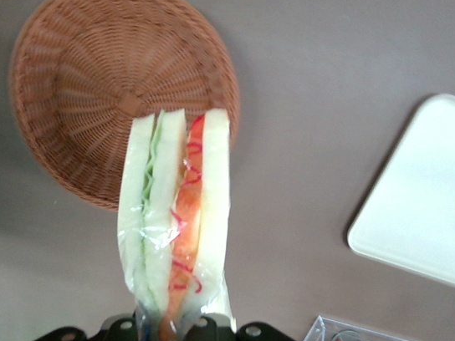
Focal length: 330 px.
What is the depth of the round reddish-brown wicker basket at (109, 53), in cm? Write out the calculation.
Real span ≈ 28.5 cm
Opposite edges: (24, 136), (213, 28)
Apparent span = √((213 - 24)² + (136 - 28)²) = 218 px
Distance = focal length × real span / apparent span = 330 × 28.5 / 218 = 43.1 cm
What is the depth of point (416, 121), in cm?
46.2
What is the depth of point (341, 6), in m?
0.414
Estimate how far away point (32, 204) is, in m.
0.531
